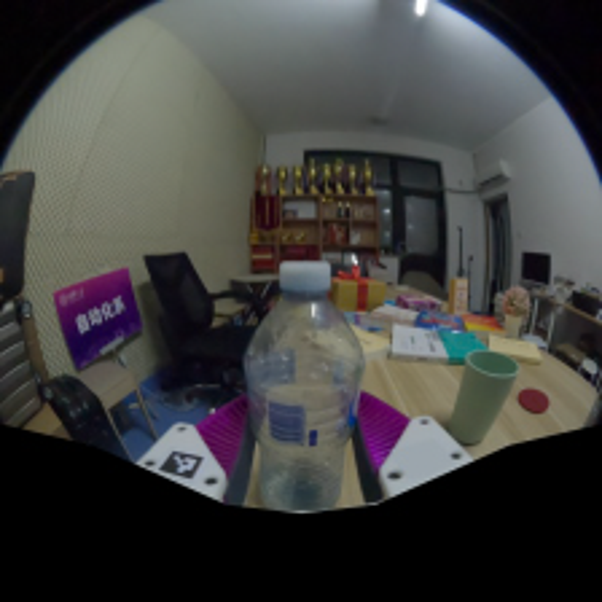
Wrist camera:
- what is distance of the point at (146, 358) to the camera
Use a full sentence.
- The point at (146, 358) appears at a camera distance of 1.36 m.
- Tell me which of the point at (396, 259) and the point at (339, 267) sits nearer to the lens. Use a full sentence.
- Looking at the point at (396, 259) and the point at (339, 267), what sits nearer the lens is the point at (339, 267).
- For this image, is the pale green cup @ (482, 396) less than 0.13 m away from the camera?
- Nope
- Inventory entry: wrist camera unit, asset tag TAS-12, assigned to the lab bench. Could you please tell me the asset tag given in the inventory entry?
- The asset tag is TAS-12.
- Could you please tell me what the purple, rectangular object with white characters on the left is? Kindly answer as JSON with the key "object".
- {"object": "sign"}
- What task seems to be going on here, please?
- The gripper seems to be grasping or about to pick up a plastic bottle on the table.
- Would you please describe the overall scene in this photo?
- The photo shows an indoor room, seen through a wide-angle lens, with a wooden table holding books, a cup and other items. Black office chairs and a purple sign stand to the left, and shelves topped with gold trophies are at the back. In the foreground, a clear plastic bottle sits between the purple-ridged fingers of a gripper.
